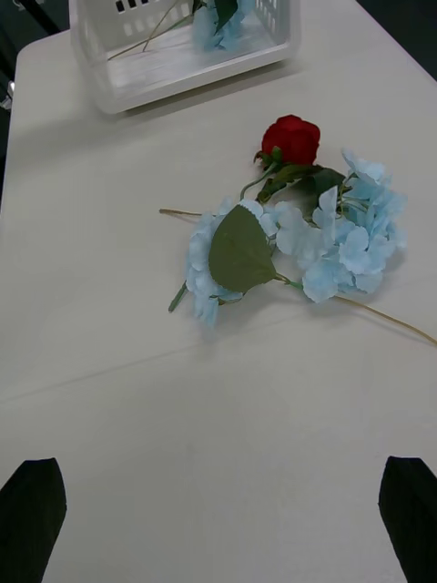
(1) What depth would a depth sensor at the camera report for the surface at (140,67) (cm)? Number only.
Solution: 70.9
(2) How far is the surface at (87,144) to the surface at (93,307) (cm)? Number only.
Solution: 33.7
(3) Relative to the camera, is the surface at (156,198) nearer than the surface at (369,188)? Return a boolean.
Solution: False
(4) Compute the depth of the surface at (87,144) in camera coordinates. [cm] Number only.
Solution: 63.0
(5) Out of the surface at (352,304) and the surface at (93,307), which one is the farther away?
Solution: surface at (93,307)
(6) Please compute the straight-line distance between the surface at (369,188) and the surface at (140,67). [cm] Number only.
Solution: 56.2
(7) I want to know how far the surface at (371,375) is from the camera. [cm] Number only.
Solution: 35.8
